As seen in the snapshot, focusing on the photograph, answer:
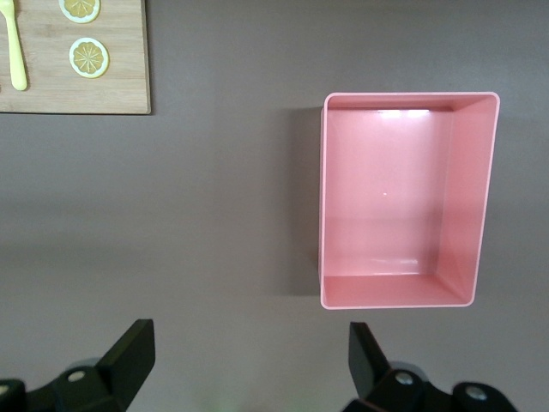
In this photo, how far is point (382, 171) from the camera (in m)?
0.566

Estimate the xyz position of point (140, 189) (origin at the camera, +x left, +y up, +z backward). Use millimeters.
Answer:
(235, 31, -571)

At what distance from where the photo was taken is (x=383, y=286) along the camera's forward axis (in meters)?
0.568

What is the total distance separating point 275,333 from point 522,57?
2.078 ft

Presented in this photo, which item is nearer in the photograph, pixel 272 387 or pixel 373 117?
pixel 373 117

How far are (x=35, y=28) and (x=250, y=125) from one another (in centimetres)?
35.5

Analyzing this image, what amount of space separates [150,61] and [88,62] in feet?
0.306

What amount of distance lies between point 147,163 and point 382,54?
0.424m

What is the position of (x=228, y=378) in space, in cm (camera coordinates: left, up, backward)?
(9.5, -33.8, -65.3)

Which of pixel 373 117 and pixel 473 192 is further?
pixel 373 117

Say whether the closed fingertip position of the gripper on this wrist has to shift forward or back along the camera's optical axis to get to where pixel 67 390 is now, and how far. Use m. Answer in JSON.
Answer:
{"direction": "back", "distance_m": 0.066}

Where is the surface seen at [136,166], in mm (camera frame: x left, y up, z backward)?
(238, 69, -563)

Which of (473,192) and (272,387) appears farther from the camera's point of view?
(272,387)

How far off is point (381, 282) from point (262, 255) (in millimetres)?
214

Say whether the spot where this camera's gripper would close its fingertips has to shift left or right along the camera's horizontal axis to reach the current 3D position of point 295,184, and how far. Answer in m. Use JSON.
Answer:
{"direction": "right", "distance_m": 0.043}

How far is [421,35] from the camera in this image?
52.1cm

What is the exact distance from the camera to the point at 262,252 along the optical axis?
0.598 m

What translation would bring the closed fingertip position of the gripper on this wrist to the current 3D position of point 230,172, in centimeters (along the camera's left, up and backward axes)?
(6.8, 11.8, -40.3)

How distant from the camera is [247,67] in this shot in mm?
530

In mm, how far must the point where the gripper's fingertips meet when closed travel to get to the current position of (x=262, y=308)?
476

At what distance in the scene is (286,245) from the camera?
1.951 ft

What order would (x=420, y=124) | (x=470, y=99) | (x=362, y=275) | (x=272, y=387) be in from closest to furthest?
(x=470, y=99) < (x=420, y=124) < (x=362, y=275) < (x=272, y=387)

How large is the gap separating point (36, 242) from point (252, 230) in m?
0.389

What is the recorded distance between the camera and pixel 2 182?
0.566 metres

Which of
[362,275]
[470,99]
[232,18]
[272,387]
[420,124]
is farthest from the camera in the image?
[272,387]

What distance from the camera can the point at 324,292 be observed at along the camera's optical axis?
539 mm

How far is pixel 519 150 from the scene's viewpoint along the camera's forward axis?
0.561m
